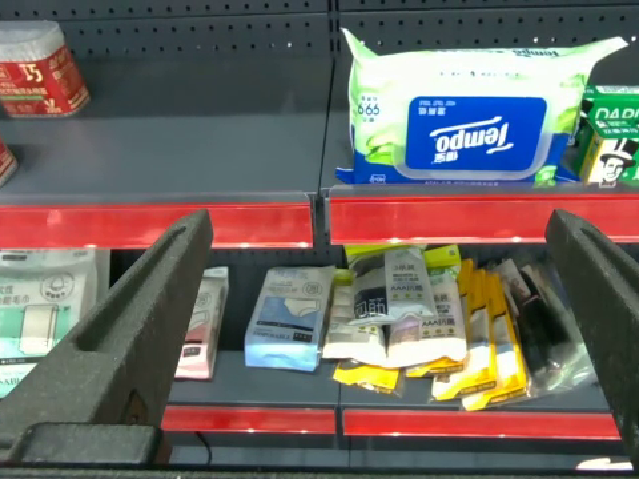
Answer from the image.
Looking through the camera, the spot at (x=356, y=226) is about 349 mm away.
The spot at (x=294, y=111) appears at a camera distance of 470 mm.
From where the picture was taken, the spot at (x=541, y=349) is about 629 mm away.
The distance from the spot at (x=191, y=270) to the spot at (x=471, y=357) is 585 mm.
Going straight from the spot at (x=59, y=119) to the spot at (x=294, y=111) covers 256 mm.
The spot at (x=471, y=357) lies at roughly 621 mm from the camera.
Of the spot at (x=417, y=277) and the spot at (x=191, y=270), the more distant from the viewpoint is the spot at (x=417, y=277).
